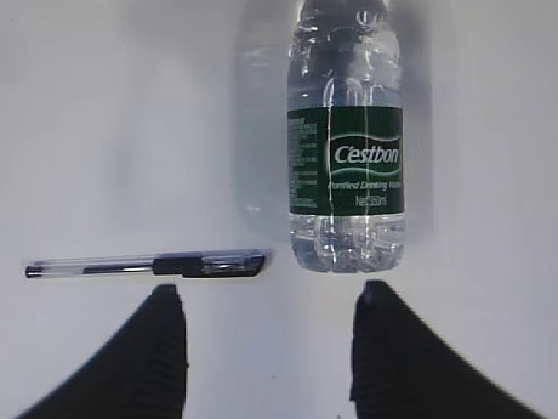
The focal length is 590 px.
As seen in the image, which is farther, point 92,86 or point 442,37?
point 92,86

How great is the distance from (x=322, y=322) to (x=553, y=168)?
0.507 feet

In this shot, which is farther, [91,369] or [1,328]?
[1,328]

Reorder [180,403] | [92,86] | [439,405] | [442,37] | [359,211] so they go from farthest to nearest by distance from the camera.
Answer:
[92,86] → [442,37] → [359,211] → [180,403] → [439,405]

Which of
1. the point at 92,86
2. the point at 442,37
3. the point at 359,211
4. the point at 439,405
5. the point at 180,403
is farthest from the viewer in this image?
the point at 92,86

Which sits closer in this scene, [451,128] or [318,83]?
[318,83]

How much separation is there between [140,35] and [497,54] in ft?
0.680

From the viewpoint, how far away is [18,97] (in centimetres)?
37.1

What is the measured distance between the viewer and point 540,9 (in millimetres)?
320

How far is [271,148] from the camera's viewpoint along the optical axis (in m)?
0.350

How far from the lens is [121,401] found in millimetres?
78

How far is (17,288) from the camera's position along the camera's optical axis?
0.383 m

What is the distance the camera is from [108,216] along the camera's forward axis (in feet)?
1.211

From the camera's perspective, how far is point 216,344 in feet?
1.200

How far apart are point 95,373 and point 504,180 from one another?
29.0cm

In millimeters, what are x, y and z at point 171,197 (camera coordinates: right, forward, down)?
(-65, 362, -7)

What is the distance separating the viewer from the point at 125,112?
0.361 meters

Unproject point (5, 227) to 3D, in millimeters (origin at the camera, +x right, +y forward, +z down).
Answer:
(-174, 381, 11)

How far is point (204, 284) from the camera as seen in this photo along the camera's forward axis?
0.363m

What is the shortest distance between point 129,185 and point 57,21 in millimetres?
111

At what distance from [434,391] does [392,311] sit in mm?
24

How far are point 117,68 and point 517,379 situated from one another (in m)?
0.293

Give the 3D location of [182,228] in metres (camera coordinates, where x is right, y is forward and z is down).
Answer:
(-0.059, 0.362, 0.012)
